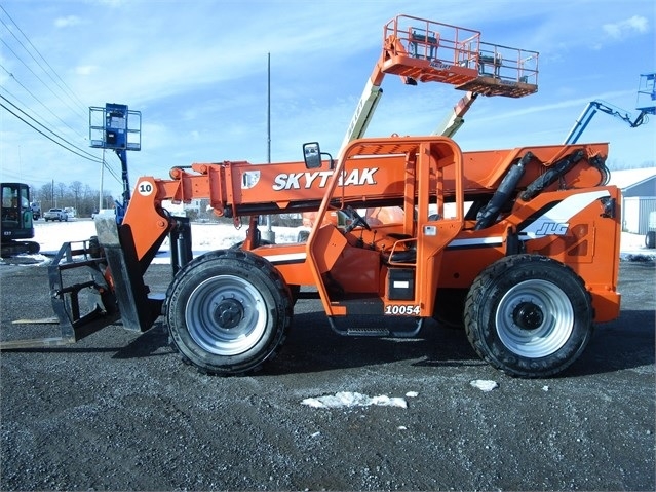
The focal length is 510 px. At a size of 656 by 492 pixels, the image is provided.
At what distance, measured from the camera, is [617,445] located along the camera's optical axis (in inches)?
137

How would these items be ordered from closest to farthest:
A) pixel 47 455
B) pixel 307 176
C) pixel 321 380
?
pixel 47 455, pixel 321 380, pixel 307 176

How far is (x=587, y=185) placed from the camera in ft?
17.9

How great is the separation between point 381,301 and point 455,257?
94 centimetres

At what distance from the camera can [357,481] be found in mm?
3014

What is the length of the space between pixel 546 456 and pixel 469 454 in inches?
19.8

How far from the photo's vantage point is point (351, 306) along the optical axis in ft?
16.5

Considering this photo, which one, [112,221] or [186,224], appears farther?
[186,224]

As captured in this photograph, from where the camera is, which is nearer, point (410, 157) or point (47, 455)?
point (47, 455)

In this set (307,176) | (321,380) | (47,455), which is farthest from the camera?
(307,176)

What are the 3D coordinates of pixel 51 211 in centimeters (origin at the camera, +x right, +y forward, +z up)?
(-3363, 6150, 425)

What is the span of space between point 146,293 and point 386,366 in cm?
275

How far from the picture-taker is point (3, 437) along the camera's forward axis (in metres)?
3.53

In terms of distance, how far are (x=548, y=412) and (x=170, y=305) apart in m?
3.43

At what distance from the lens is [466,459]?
3.26m

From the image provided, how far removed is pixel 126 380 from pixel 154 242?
160 centimetres

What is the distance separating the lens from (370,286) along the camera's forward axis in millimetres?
5473

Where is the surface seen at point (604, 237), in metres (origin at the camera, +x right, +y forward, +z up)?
(2.93, 5.36, 0.09)

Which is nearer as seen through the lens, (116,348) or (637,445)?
(637,445)

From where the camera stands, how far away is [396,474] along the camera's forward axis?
3.09 metres

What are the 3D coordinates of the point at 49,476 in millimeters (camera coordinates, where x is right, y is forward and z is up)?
(-1673, 3037, -1383)

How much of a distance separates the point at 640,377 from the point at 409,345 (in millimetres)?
2278

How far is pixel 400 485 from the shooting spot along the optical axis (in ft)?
9.78
